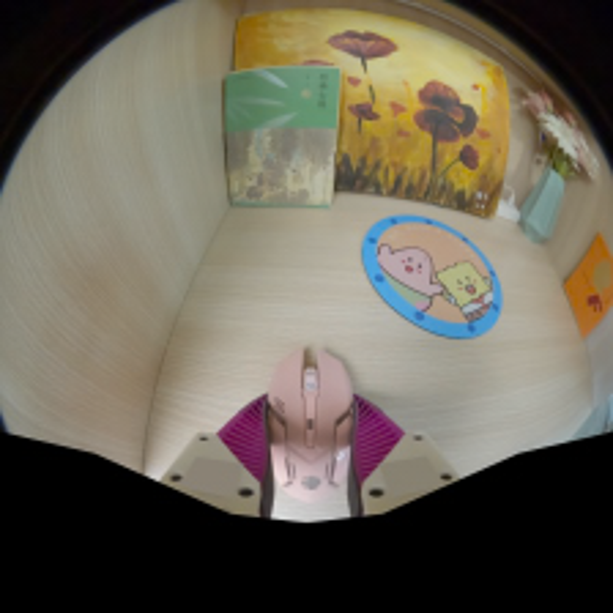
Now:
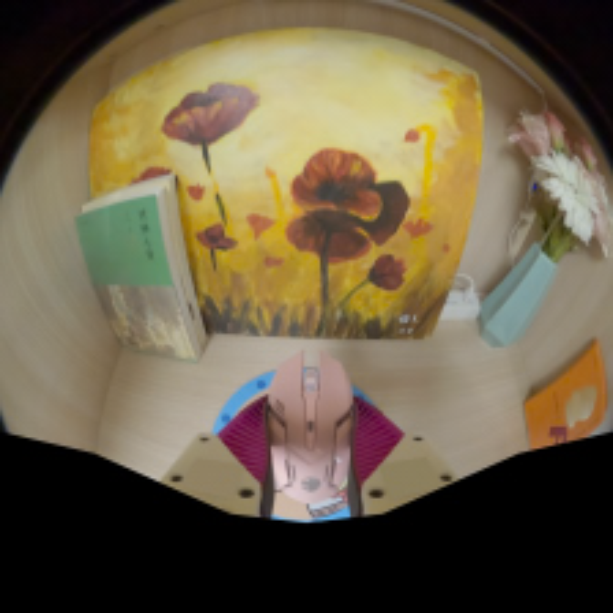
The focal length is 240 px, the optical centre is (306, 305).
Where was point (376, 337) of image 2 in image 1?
[462, 208]
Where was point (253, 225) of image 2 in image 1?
[393, 108]
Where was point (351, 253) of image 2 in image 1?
[450, 138]
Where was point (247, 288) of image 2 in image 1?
[381, 150]
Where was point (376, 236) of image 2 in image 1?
[462, 132]
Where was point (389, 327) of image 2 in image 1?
[470, 199]
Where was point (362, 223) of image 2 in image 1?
[455, 122]
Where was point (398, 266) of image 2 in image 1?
[475, 154]
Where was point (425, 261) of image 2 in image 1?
[489, 155]
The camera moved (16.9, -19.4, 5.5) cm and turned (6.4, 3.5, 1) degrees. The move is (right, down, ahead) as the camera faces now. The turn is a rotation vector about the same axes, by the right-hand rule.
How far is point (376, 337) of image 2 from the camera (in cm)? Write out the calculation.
In image 1: (462, 208)
Lens distortion: too large to triangulate
Depth ≈ 33.5 cm
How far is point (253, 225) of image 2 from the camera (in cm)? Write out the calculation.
In image 1: (393, 108)
Lens distortion: too large to triangulate
Depth ≈ 23.9 cm
